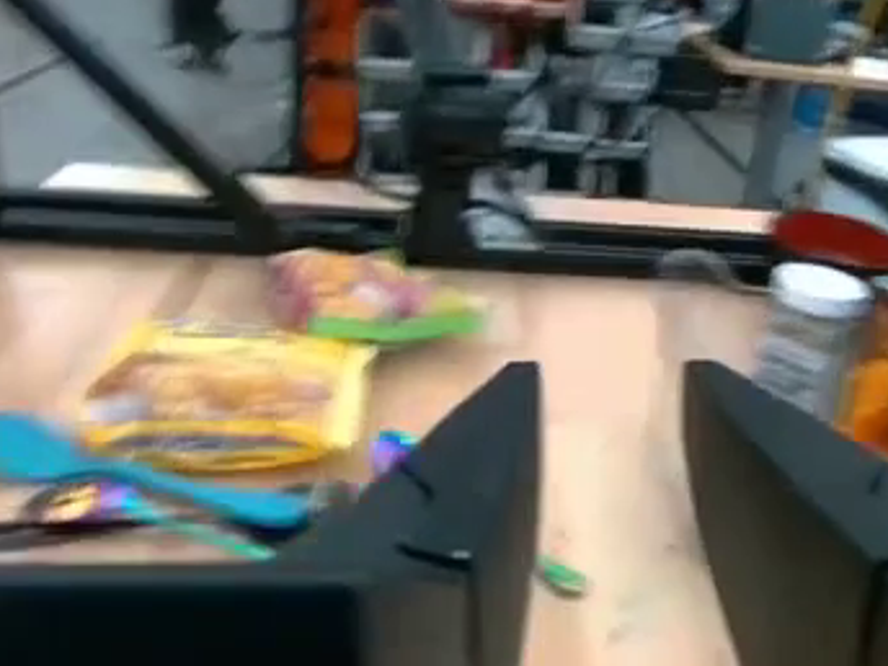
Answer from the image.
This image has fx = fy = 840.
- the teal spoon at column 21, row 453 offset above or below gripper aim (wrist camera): 7.2 in down.
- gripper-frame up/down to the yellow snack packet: 6.6 in down.
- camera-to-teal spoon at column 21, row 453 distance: 16.1 in.
